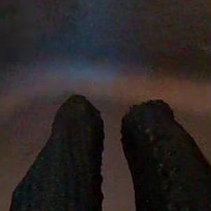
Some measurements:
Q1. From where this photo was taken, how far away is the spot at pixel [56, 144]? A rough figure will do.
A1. I'd say 3 in.

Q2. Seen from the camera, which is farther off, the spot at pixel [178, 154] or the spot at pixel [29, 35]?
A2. the spot at pixel [29, 35]

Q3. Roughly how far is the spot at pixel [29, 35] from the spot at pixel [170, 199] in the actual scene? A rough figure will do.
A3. Around 11 in.

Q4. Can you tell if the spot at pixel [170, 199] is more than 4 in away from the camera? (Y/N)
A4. N

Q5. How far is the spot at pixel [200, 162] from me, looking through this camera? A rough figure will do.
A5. Around 3 in.

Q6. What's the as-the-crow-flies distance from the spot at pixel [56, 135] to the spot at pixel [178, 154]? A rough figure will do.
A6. It comes to 1 in.

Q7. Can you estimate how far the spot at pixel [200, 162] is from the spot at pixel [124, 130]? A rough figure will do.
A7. approx 1 in

